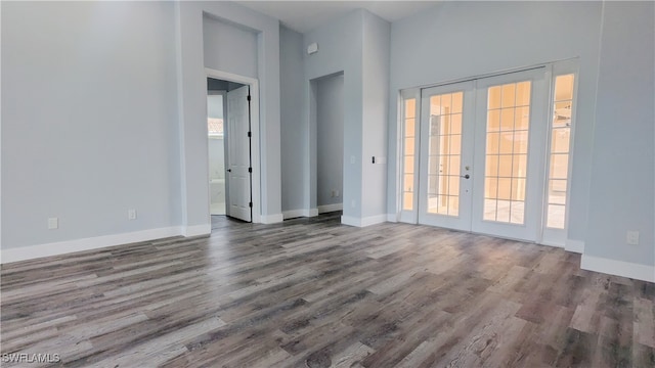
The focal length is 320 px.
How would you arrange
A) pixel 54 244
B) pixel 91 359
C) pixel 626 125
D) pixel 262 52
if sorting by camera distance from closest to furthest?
pixel 91 359
pixel 626 125
pixel 54 244
pixel 262 52

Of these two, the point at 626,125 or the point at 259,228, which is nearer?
the point at 626,125

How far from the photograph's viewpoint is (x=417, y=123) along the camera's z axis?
535 cm

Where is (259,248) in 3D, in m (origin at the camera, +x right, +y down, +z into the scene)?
(-0.85, 0.82, 3.96)

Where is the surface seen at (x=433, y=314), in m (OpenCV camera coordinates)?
(0.77, 0.94, 2.28)

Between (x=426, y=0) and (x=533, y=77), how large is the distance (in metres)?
1.91

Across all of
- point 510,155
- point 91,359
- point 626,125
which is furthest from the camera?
point 510,155

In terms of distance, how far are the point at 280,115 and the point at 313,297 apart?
13.3ft

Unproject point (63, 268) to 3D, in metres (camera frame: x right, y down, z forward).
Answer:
(-2.71, 0.87, 3.25)

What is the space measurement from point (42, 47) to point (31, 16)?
0.32 m

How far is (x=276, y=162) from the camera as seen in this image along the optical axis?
18.3ft

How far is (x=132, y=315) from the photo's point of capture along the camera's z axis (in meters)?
2.27

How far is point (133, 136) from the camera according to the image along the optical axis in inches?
165

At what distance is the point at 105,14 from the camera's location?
3.89 m

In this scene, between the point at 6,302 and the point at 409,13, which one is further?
the point at 409,13

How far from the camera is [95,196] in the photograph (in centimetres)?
394

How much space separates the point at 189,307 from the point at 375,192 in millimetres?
3686

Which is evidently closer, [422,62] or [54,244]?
[54,244]

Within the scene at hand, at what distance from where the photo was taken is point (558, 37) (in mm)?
3844

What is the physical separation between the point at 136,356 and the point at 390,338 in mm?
1489

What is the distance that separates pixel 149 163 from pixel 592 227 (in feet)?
17.4

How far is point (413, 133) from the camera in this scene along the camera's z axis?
5.43 meters

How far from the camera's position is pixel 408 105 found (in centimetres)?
549
